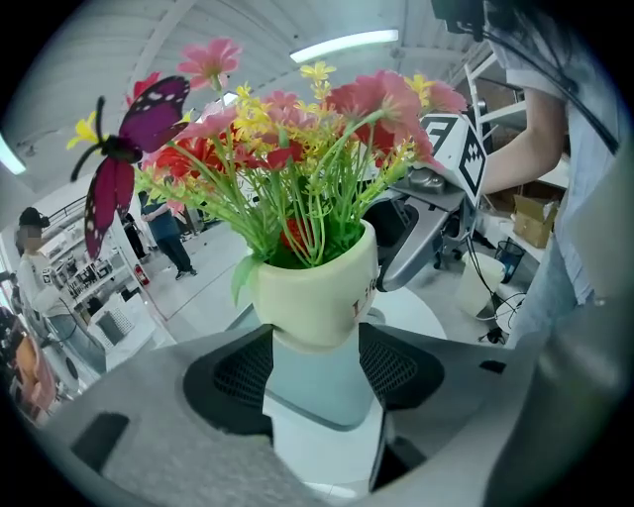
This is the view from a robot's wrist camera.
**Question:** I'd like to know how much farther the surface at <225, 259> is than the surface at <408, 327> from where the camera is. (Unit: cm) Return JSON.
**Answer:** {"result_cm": 210.6}

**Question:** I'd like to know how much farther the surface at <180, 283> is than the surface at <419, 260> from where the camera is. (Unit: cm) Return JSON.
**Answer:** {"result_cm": 174.4}

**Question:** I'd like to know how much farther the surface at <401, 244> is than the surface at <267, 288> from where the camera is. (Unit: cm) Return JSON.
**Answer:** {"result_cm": 2.7}

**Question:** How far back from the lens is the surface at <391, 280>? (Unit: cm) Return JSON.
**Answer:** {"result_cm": 10.9}

